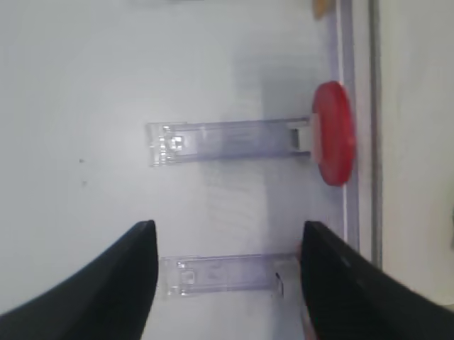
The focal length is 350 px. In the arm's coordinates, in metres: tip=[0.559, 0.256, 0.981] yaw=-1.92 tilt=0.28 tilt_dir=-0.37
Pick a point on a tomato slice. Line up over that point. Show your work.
Tomato slice: at (333, 142)
Where the gripper would land: (225, 163)
Offset right in the image ≈ 0.078 m
Offset up in the image ≈ 0.023 m
Image right, in the arm's axes = (cos(yaw), sin(yaw)) = (cos(-1.92), sin(-1.92)) = (-0.342, -0.940)
Image up, in the arm's axes = (-sin(yaw), cos(yaw)) = (0.940, -0.342)
Move = offset right × image right + offset up × image up = 0.078 × (-0.342, -0.940) + 0.023 × (0.940, -0.342) = (-0.005, -0.081) m
Goal = tip + move = (0.559, 0.256) + (-0.005, -0.081) = (0.554, 0.175) m
Distance to move = √((-0.005)² + (-0.081)²) = 0.081 m
Lined up before the move (within 0.02 m)? 0.081 ≥ 0.02, so no
